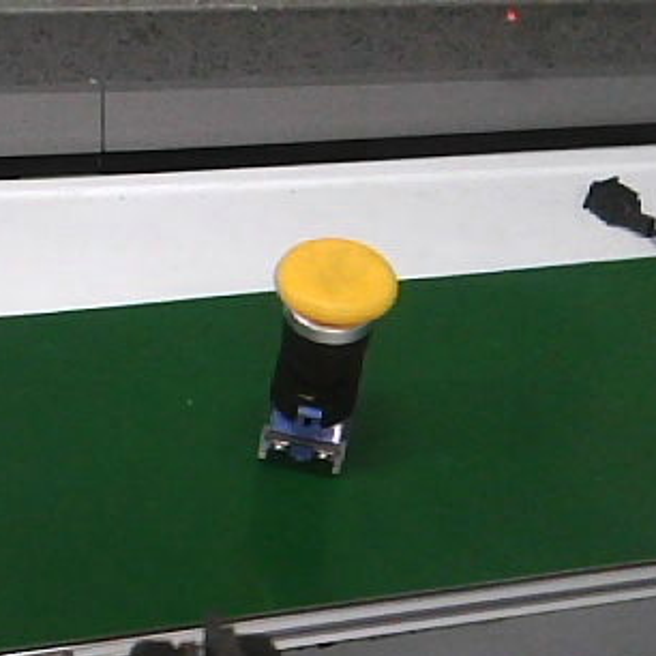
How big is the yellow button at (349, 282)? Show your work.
Real size ≈ 3.5 cm
Endpoints: (277, 282), (397, 282)
Size in the image = 397 − 277 = 120 px
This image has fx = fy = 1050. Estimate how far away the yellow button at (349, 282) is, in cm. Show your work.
Depth = focal length × real size / size in the image = 1050 × 3.5 / 120 = 30.6 cm
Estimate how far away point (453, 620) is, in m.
0.353
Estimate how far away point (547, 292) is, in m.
0.437
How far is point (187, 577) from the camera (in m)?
0.338
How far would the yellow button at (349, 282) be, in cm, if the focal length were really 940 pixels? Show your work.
Depth = focal length × real size / size in the image = 940 × 3.5 / 120 = 27.4 cm
